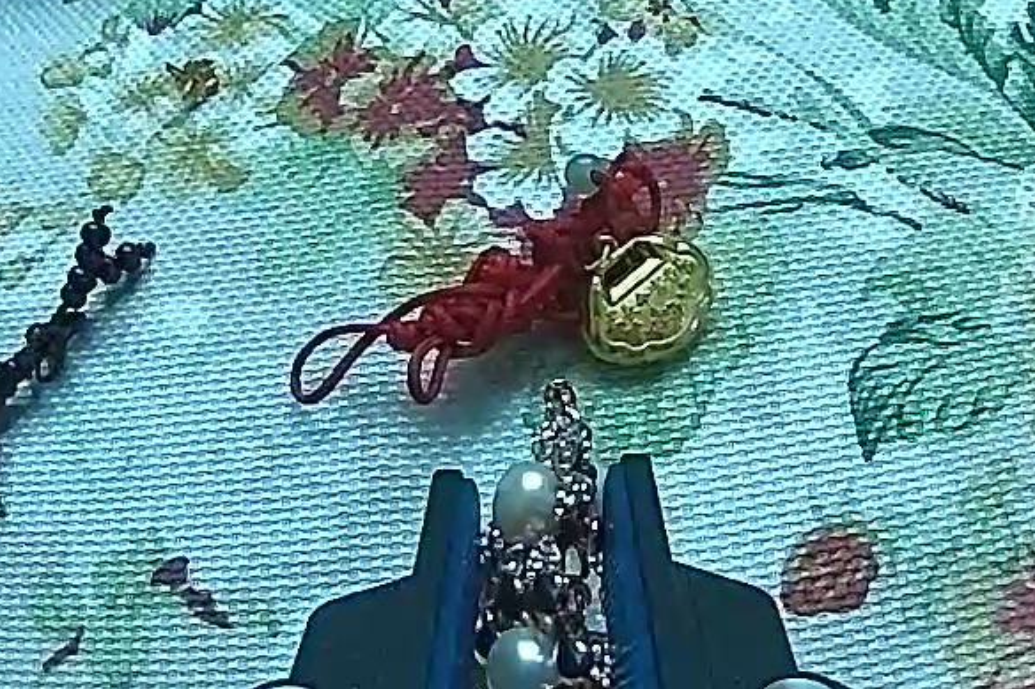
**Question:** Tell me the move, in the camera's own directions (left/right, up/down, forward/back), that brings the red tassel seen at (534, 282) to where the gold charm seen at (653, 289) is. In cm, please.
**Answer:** 1.7 centimetres to the right, 0.1 centimetres down and 0.2 centimetres forward

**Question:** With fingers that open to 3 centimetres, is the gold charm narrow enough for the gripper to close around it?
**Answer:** yes

